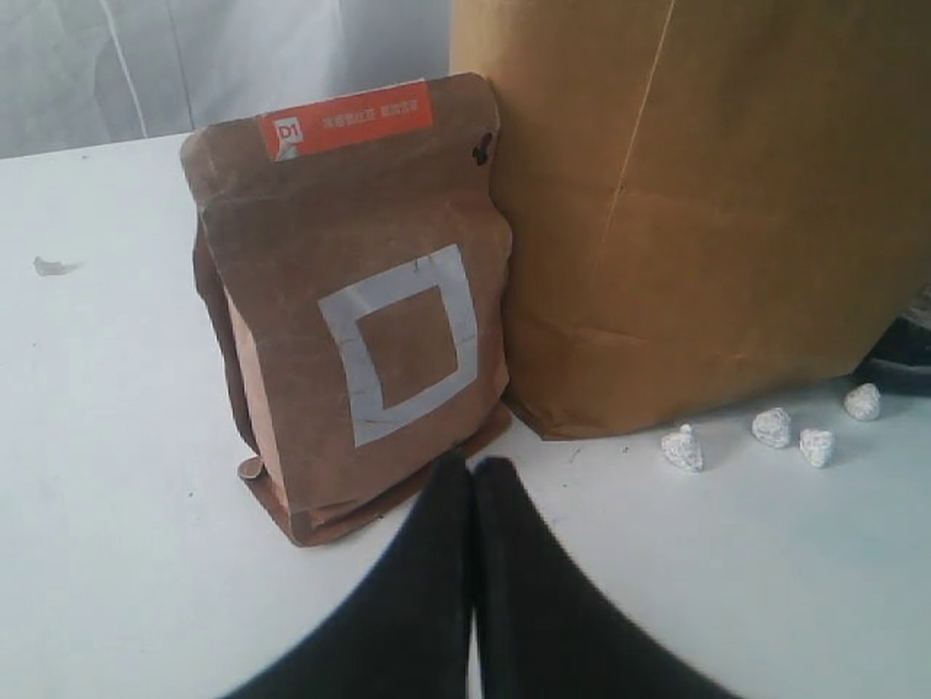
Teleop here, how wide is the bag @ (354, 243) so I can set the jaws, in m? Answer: 0.115 m.
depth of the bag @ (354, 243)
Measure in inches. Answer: 9.8 in.
